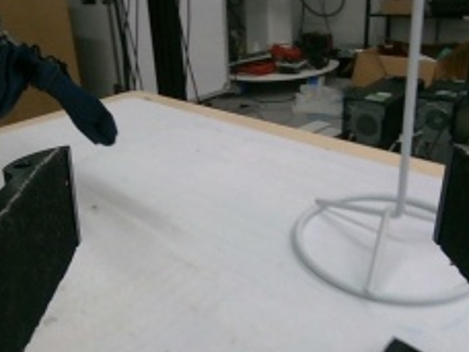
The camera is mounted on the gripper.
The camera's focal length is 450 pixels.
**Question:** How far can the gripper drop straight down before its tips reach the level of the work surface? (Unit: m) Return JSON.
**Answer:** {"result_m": 0.154}

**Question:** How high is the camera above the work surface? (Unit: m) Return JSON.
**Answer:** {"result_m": 0.206}

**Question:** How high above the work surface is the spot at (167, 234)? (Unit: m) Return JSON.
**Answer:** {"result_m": 0.000}

